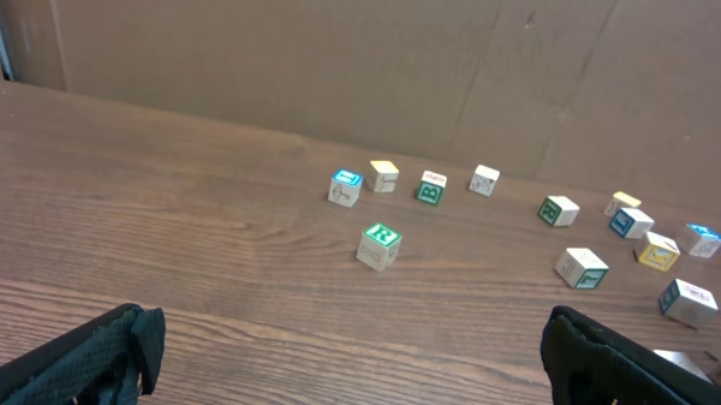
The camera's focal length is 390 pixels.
(1) What's the sideways correction so the jaws line up with the pale cube @ (687,302)? Use a full sentence.
Solution: Lining my fingers up with the pale cube @ (687,302) takes a sideways move of 0.338 meters right.
(2) distance gripper fingertips→the blue-lettered cube @ (345,180)? Tell me briefly.
Solution: Distance from the fingertips to the blue-lettered cube @ (345,180): 0.357 meters.
(3) In the direction the gripper is pointing, how far off is the pale cube @ (687,302)? Use a full sentence.
Solution: Counting only the direction the gripper points, the pale cube @ (687,302) is ahead of the jaw tips by 0.217 meters.
